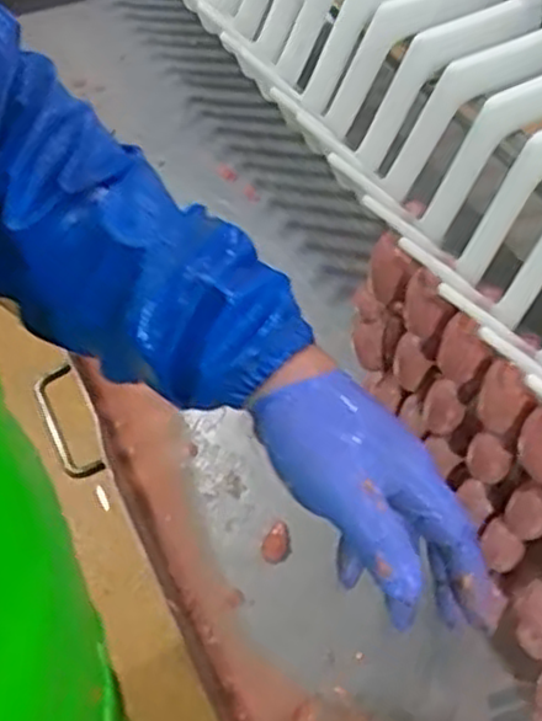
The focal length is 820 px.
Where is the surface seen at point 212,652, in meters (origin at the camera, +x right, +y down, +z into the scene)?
(-0.042, 0.220, 0.678)

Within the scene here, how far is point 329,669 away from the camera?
2.208ft

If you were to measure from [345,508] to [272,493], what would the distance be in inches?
13.68

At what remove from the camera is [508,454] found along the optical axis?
1.615 feet

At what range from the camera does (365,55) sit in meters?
0.548

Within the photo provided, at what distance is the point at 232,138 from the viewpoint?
102.1cm

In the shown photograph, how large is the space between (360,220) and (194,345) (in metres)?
0.550

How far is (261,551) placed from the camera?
72.0cm

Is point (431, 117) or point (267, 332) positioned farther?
point (431, 117)

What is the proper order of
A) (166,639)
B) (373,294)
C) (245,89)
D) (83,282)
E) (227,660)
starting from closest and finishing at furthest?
(83,282) < (373,294) < (227,660) < (245,89) < (166,639)

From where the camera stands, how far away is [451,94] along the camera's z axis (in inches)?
19.39

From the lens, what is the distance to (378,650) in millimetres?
674

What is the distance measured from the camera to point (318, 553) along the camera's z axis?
0.711 metres

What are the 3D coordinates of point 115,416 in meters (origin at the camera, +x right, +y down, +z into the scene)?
(-0.144, 0.050, 0.814)

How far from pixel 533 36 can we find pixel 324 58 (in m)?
0.161

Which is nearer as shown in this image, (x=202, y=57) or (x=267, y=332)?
(x=267, y=332)

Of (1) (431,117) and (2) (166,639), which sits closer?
(1) (431,117)

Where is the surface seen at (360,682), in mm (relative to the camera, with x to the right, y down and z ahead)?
(70, 242, 665)

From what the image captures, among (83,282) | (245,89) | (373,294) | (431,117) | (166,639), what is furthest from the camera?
(166,639)

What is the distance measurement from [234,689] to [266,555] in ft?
0.338

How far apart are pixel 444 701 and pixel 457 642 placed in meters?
0.042

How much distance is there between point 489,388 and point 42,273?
244 millimetres

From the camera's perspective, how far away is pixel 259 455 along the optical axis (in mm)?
757
